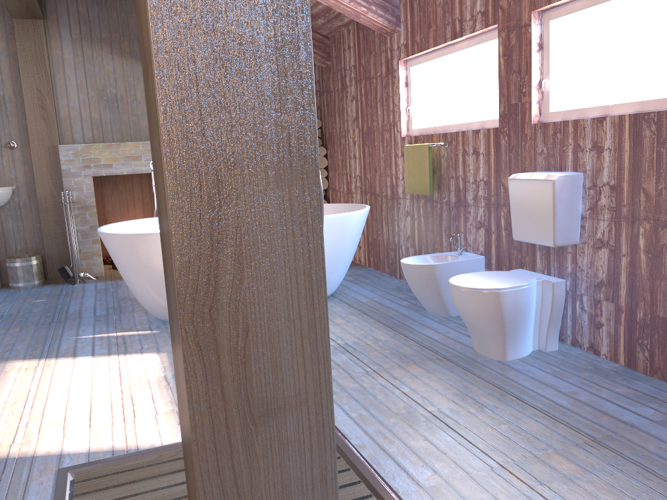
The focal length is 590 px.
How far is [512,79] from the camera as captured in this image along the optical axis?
10.9 feet

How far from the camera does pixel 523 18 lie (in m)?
3.17

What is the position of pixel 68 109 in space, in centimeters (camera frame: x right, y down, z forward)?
(-259, -137, 574)

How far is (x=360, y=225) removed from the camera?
4289 mm

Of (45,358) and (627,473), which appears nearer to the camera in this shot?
(627,473)

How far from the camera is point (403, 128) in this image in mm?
4632

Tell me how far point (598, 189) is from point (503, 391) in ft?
3.53

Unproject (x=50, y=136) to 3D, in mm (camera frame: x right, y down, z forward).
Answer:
(-2710, -1084, 5633)

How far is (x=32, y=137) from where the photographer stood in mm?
5575

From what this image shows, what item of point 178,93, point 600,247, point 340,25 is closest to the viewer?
point 178,93

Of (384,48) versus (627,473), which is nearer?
(627,473)

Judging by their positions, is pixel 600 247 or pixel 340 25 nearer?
pixel 600 247

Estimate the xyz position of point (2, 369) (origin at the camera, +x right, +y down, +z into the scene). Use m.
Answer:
(-1.83, 0.66, 3.24)

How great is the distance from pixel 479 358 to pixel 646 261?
0.90 m

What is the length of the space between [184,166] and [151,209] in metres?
6.67

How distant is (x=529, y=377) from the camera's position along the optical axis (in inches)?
107

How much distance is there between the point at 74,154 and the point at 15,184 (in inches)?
25.6

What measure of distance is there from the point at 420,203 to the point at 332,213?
801mm

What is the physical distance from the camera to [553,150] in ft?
10.1

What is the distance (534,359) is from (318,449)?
2140 mm

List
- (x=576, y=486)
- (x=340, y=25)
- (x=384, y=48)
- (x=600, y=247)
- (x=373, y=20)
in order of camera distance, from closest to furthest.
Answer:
(x=576, y=486), (x=600, y=247), (x=373, y=20), (x=384, y=48), (x=340, y=25)

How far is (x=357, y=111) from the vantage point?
5398mm

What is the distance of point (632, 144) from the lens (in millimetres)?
2601
